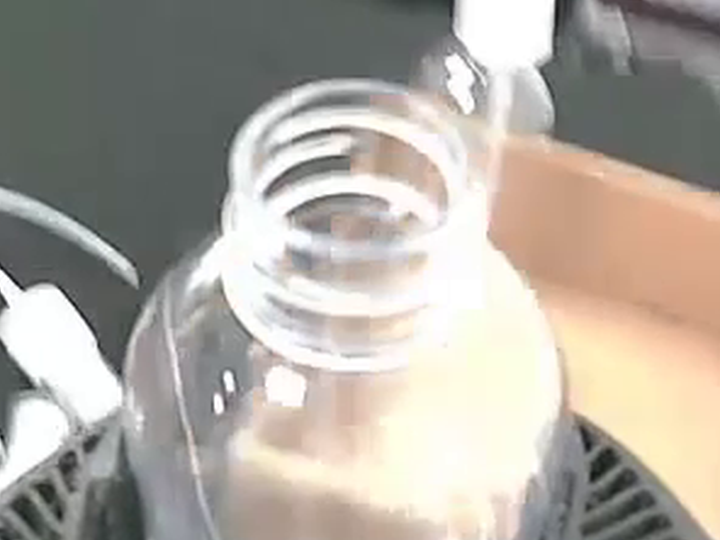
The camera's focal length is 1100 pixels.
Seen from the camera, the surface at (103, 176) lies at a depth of 39.9 cm.
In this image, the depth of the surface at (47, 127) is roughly 41.2 cm.
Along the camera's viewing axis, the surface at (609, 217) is 39.2 cm out.
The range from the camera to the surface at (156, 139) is 41.7 cm.
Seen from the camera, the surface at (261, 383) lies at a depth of 10.7 cm.
